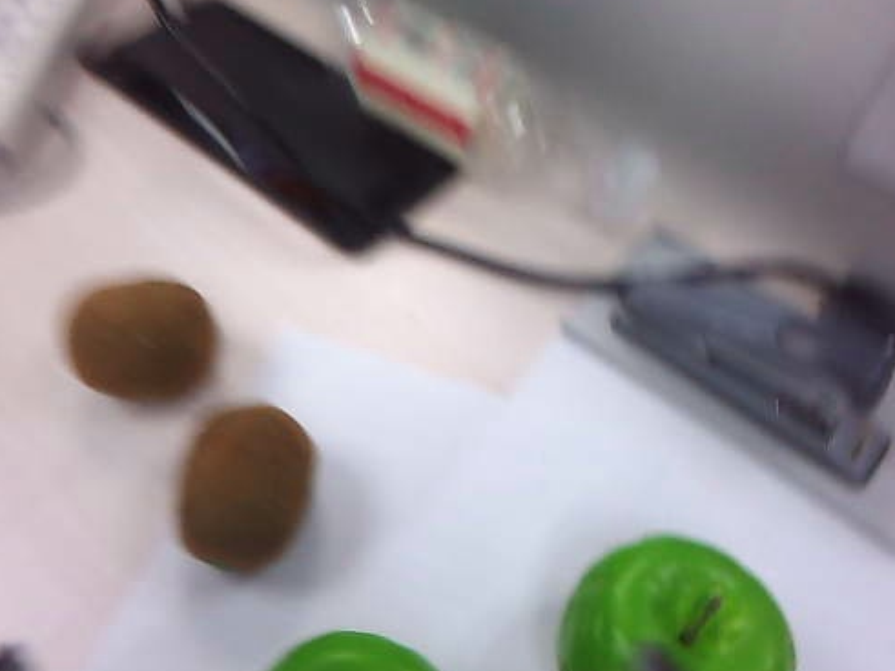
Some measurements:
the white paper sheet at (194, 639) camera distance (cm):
35.0
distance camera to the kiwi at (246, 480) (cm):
33.7
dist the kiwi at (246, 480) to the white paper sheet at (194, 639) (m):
0.074
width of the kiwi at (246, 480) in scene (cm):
5.2
